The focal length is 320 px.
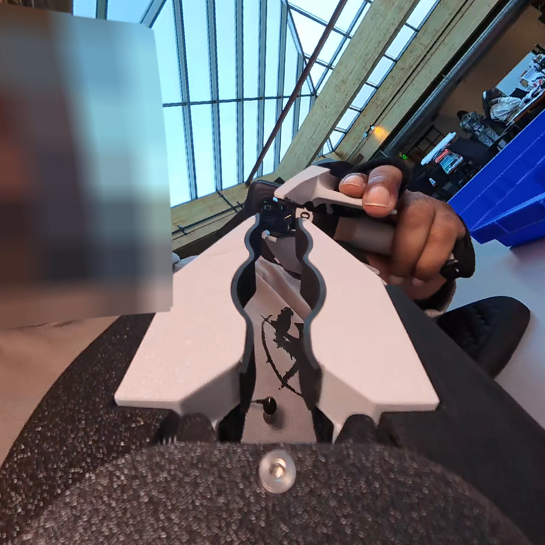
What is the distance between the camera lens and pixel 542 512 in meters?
0.05

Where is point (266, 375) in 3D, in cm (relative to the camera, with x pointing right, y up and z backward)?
(-0.5, -10.3, -33.5)

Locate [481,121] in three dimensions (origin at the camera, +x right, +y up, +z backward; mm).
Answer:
(2555, 1865, -3666)

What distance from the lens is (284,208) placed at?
0.14 metres

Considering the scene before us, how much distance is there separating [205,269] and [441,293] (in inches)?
9.10

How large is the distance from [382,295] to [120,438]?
0.07m

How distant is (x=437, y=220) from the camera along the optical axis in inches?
8.45

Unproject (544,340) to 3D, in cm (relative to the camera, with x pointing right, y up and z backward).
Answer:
(20.1, -4.8, -23.3)

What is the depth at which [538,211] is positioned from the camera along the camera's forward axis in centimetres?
33.8

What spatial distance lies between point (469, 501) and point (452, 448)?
0.01 m

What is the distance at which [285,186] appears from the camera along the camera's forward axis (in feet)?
0.50

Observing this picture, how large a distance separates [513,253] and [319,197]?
38.1cm

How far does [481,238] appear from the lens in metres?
0.45

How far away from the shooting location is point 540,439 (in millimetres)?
172

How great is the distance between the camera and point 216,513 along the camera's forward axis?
0.05 m

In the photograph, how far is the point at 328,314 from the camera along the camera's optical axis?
8.4cm

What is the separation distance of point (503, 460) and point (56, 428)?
0.08m
